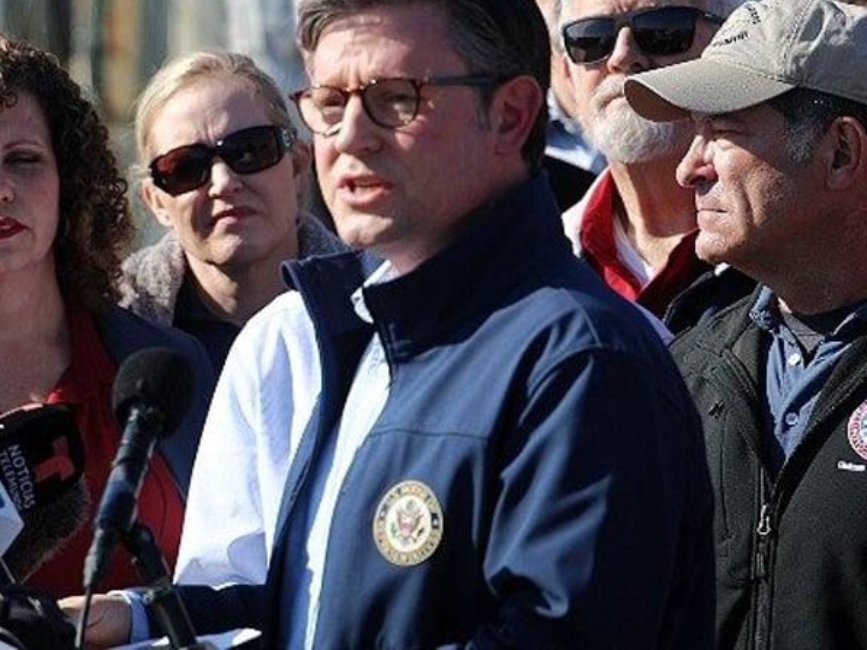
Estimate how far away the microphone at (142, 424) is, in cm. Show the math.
Edges: (149, 348), (95, 591)
Real size parallel to the image plane ≈ 32.3 cm
Apparent size = √((149 - 95)² + (591 - 348)²) = 249 px
Focal length ≈ 5460 px
Distance = focal length × real size / apparent size = 5460 × 32.3 / 249 = 708.3 cm
